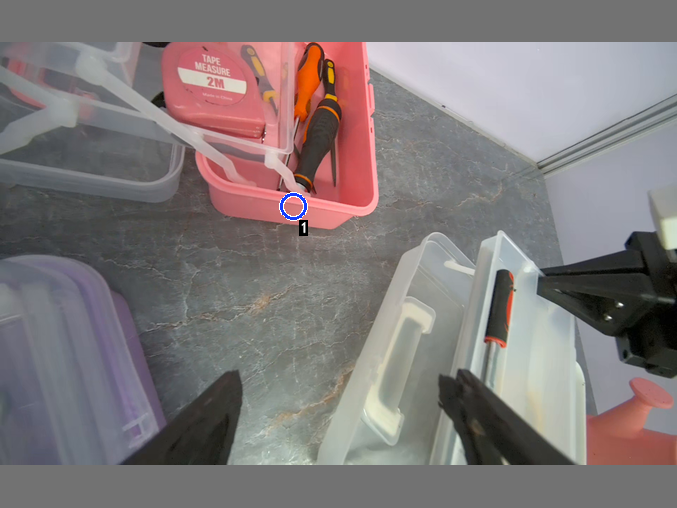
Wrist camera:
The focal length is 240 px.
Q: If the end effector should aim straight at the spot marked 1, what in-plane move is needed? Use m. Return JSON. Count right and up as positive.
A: {"right_m": -0.042, "up_m": 0.026}
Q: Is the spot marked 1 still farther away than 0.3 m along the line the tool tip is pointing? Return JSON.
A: {"value": false}
